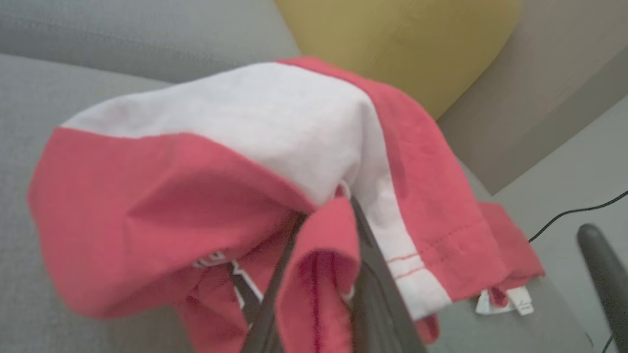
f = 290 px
Depth to the point at (32, 50), please. (Unit: mm) A rough figure will do. Number only. Answer: 355
quick q: the point at (626, 48) under 800 mm from the cam? (yes/no) Answer: Yes.
Is the point at (469, 9) more than 700 mm from where the picture was taken? (yes/no) Answer: No.
Could you tell me how far apart the point at (626, 48) and the point at (469, 9) really are in mm? A rough figure will do. Number only. Answer: 288
